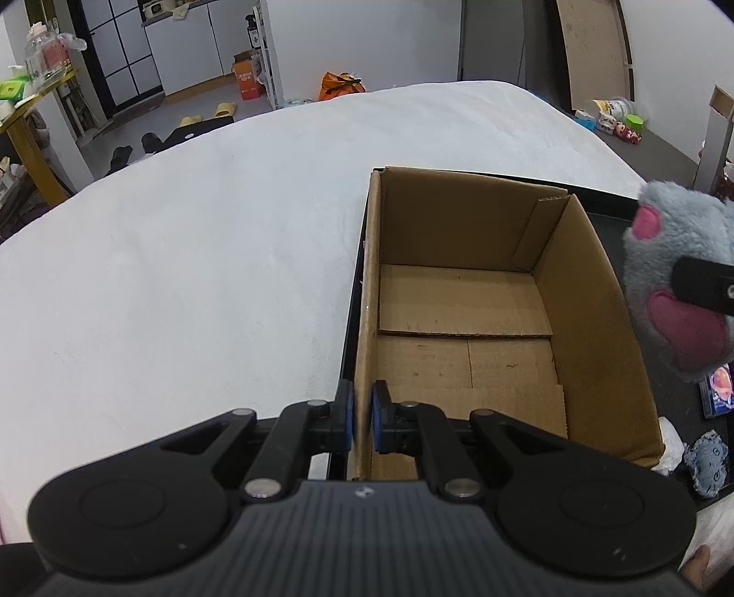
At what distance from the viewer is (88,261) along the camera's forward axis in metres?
0.36

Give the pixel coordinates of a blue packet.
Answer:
[718,391]

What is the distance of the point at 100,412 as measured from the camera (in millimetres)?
237

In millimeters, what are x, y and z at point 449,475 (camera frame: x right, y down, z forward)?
(18, 35, 64)

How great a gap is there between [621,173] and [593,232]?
357mm

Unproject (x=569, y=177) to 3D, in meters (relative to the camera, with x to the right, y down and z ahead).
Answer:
(0.284, -0.177, 0.383)

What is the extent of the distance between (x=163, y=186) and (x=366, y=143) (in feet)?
1.02

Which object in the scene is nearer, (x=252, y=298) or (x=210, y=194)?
(x=252, y=298)

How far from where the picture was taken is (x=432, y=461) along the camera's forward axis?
70mm

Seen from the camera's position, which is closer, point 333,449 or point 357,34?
point 333,449

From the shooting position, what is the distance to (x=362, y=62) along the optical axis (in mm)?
1256

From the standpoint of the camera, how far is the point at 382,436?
0.316ft

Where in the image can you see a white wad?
(670, 453)

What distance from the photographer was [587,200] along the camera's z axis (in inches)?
12.51

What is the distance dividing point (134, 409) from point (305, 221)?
0.830 feet

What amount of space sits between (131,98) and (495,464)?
347.2 centimetres

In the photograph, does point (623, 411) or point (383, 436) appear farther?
point (623, 411)

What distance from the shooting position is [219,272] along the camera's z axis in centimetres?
32.1

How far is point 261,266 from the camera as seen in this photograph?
1.055 feet
